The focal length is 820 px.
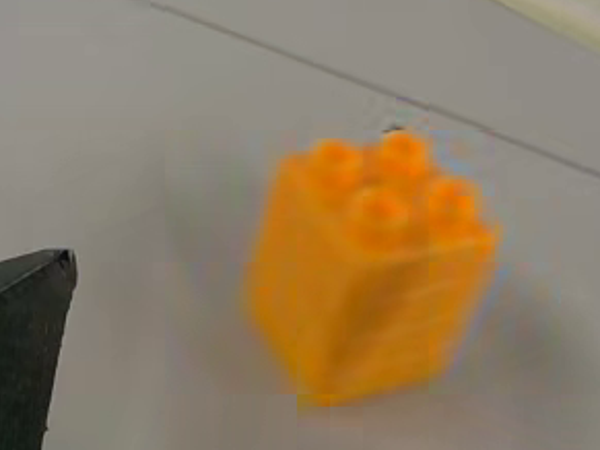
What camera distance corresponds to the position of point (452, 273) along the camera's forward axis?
0.15 metres

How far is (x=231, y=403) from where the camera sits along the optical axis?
5.74 inches

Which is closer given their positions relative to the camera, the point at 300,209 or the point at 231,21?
the point at 300,209

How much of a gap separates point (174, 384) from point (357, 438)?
34mm

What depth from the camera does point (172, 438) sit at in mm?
138

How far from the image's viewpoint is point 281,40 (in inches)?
10.67

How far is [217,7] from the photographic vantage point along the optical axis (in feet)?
0.92

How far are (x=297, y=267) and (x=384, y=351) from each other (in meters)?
0.02

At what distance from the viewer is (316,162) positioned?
6.21 inches

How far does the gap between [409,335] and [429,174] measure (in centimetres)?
3.1

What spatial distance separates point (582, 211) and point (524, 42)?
0.370ft

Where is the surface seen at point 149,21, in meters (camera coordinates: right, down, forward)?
(-0.049, -0.066, 0.264)

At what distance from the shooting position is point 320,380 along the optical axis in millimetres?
149

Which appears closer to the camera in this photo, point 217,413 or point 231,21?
point 217,413

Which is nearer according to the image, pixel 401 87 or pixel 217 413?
pixel 217 413

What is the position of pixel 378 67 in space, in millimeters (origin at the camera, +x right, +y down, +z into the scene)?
(26, -52, 271)

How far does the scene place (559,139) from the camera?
0.26m

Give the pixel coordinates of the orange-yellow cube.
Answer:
(368,267)
